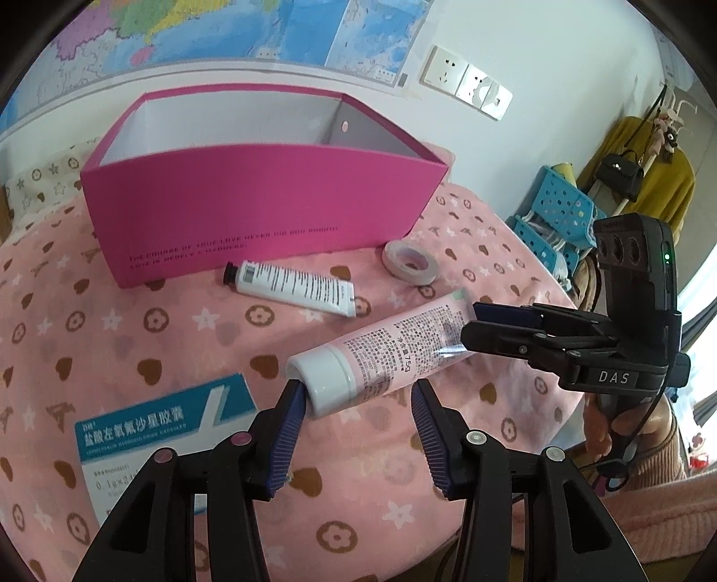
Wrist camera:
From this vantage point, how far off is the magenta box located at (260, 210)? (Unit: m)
Around 0.177m.
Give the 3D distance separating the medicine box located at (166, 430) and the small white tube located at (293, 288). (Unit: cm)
It's about 12.7cm.
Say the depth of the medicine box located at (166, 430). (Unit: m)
It's roughly 0.106m from the lens.
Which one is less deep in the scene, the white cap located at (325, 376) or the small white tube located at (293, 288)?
The white cap is in front.
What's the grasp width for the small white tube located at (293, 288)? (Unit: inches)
About 1.0in, judging by the image.
